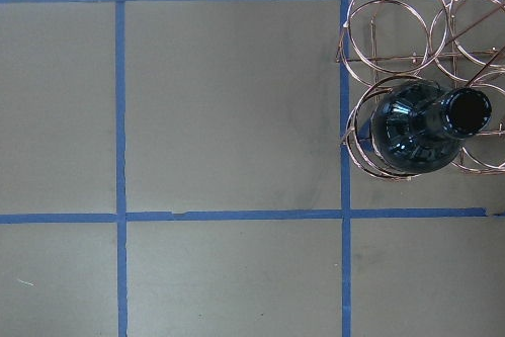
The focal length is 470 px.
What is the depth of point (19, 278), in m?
0.509
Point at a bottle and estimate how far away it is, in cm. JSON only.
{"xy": [421, 122], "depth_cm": 31.4}
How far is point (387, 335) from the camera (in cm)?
51.7
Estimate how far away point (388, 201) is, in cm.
51.4
